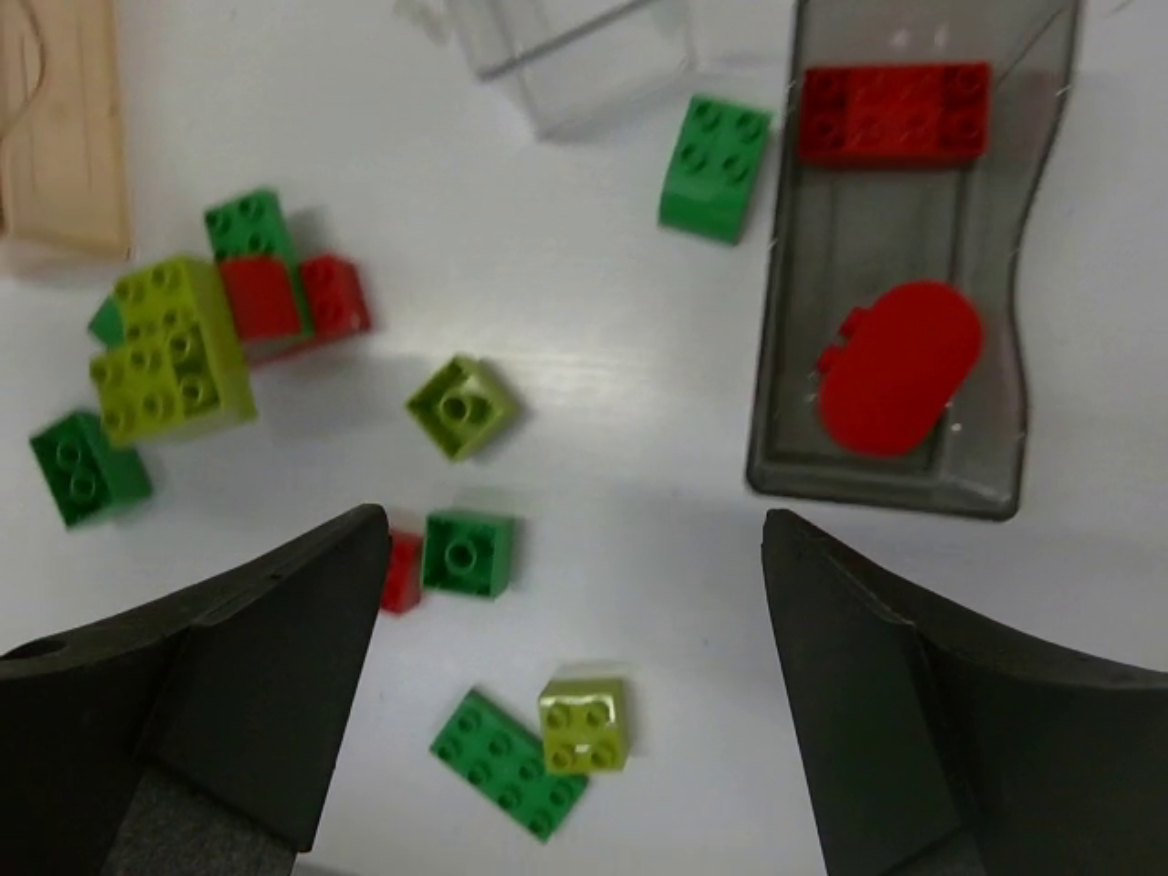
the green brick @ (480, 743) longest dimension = 6 cm.
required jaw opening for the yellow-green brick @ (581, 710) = 3 cm.
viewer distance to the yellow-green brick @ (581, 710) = 28 cm.
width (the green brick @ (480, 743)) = 3 cm.
